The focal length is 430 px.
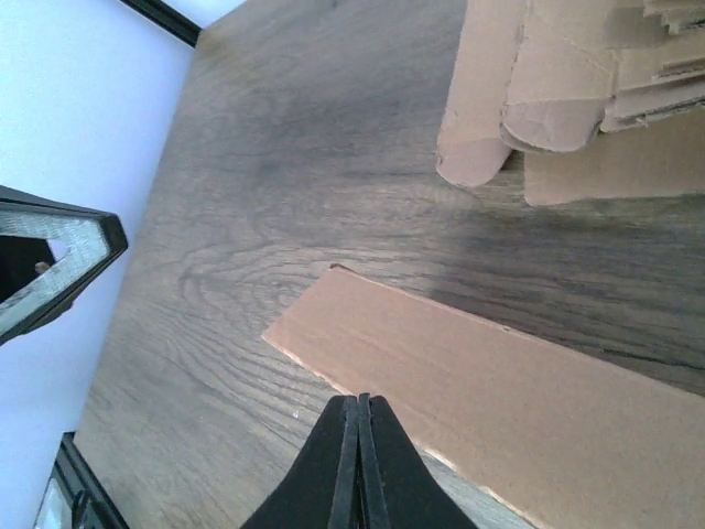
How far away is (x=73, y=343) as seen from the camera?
69.8 cm

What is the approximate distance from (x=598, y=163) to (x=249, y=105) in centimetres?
43.5

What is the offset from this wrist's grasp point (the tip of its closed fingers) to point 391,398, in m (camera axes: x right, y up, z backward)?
(0.013, -0.013, -0.055)

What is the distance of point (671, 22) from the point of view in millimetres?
193

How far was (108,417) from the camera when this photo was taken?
1.946 feet

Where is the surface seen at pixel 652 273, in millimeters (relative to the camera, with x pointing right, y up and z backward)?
(143, -4, -202)

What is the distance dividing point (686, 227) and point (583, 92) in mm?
92

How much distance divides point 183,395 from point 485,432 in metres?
0.419

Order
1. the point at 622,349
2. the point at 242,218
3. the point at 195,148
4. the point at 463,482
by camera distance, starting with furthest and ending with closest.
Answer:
the point at 195,148 > the point at 242,218 > the point at 463,482 > the point at 622,349

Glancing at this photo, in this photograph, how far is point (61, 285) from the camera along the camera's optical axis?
165mm

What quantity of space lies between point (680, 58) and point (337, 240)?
0.797 feet

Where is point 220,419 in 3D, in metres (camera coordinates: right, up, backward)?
(-0.124, -0.148, -0.410)

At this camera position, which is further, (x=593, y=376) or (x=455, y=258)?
(x=455, y=258)

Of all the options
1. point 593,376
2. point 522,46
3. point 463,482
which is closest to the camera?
point 593,376

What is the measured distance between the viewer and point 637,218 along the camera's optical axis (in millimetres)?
212

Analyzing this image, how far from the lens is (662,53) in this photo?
0.211 meters

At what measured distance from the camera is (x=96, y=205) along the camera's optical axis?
0.709 meters

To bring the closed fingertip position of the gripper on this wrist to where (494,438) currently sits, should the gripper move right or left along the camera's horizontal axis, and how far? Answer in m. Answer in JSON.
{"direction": "right", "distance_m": 0.041}

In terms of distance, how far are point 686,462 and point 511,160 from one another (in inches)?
7.88

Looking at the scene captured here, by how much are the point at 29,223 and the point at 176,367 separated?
0.373 metres

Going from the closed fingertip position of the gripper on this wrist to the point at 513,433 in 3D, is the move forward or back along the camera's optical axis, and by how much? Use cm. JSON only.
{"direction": "forward", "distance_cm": 3.1}

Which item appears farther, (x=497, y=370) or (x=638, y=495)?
(x=497, y=370)

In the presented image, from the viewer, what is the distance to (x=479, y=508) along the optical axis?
22.9 cm

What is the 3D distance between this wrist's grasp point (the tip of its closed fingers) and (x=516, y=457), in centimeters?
5.6

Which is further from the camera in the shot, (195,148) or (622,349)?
(195,148)

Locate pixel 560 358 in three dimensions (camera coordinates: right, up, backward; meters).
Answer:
(0.067, -0.030, -0.136)

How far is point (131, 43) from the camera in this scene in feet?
2.391
